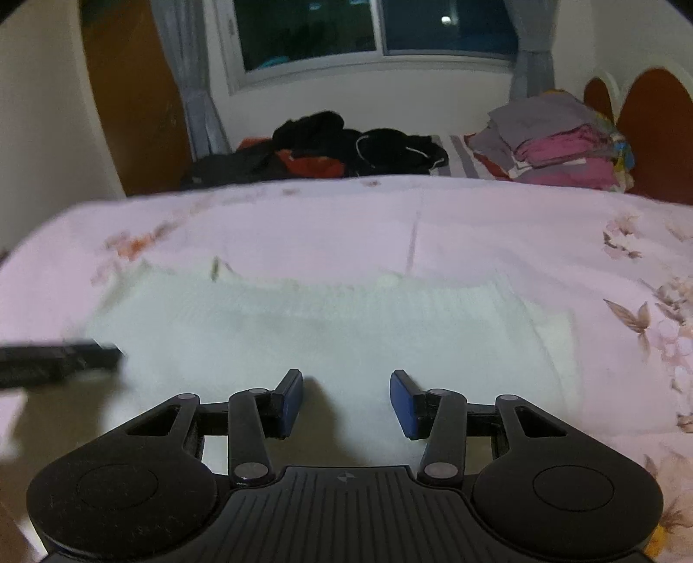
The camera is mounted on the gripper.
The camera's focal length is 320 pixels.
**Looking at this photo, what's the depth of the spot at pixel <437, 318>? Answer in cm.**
roughly 20.7cm

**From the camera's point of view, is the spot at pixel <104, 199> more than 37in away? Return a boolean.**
true

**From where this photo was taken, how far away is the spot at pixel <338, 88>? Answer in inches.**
roughly 59.8in

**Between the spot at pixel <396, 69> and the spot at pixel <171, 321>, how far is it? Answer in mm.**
roughly 1767mm

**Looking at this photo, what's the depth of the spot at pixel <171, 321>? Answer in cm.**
roughly 23.6cm

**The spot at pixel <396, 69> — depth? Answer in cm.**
roughly 140.3cm

